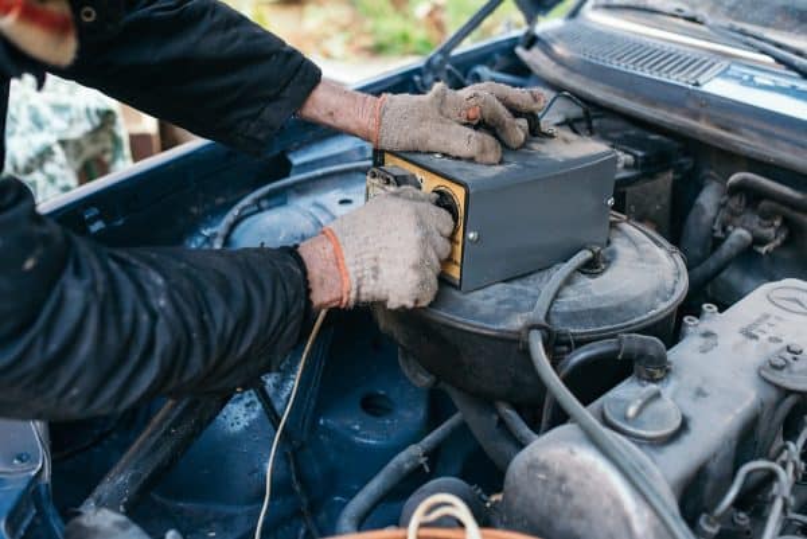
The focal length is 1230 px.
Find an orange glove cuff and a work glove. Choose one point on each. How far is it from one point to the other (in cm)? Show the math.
Orange glove cuff: at (339, 265), depth ≈ 118.9 cm
Work glove: at (455, 120), depth ≈ 132.4 cm
Gap across the image ≈ 19.6 cm
Depth gap = 132.4 - 118.9 = 13.5 cm
Distance = √(gap across the image² + depth gap²) = √(19.6² + 13.5²) = 23.8 cm
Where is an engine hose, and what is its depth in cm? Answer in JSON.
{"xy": [277, 187], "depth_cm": 160.0}
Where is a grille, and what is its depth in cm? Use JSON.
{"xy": [636, 54], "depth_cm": 161.5}
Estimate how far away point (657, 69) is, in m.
1.56
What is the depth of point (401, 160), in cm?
127.5
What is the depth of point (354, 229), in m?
1.20
